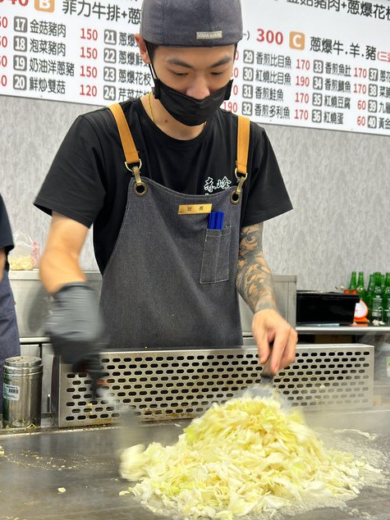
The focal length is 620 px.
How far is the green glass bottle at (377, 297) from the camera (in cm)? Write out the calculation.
Opposite edges: (376, 271), (376, 323)
Real size ~ 38.0 cm
Apparent size = 323 - 271 = 52 px
Distance from the camera = focal length * real size / apparent size = 620 * 38.0 / 52 = 453.1 cm
